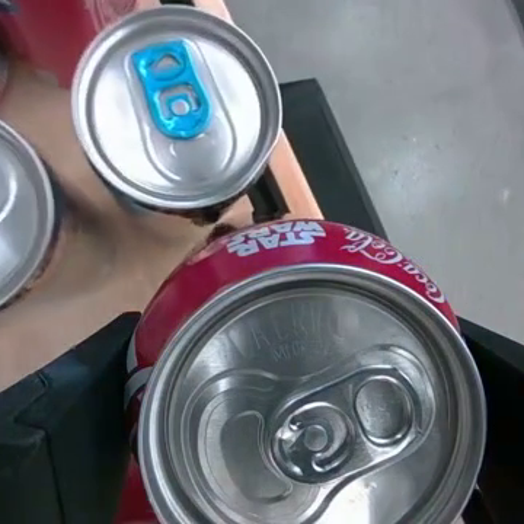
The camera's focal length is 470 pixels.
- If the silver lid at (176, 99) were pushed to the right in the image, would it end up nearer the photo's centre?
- yes
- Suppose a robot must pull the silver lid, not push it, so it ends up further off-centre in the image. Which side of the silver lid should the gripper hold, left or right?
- left
